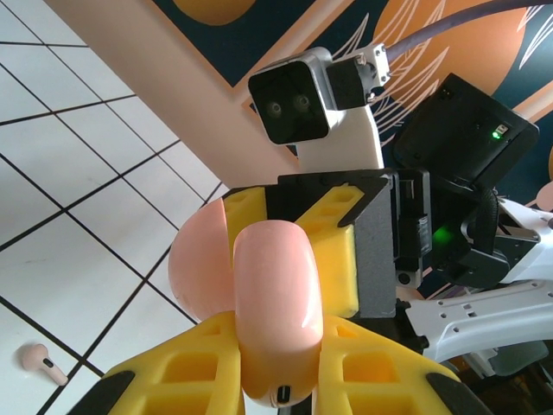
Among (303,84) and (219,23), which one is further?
(219,23)

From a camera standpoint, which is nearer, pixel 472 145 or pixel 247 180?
pixel 472 145

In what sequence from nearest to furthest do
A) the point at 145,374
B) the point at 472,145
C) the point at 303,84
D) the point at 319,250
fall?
the point at 145,374
the point at 319,250
the point at 303,84
the point at 472,145

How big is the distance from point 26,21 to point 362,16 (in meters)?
0.49

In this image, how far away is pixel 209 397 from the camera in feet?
0.19

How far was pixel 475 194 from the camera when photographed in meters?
0.23

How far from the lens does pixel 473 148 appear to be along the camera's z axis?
0.21 metres

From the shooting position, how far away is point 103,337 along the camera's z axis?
273 millimetres

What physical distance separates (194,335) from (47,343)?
22.6cm

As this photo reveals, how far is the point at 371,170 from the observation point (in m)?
0.17

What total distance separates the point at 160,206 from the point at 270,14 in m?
0.37

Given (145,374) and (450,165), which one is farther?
(450,165)

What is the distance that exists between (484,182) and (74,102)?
1.496ft

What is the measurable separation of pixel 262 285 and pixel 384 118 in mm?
585

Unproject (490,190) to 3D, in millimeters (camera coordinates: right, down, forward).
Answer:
(149, -13, 234)

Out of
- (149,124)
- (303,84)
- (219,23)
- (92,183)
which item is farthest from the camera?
(219,23)

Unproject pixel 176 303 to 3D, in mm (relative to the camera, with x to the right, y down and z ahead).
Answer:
(-102, 97, 353)

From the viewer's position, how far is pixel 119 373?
6.3 cm

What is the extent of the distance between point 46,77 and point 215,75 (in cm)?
27.1

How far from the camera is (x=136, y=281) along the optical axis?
330 mm

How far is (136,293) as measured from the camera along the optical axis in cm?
32.3

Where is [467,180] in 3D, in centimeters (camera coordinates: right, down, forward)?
(12.6, -1.9, 22.1)

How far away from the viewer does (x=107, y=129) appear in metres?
0.45
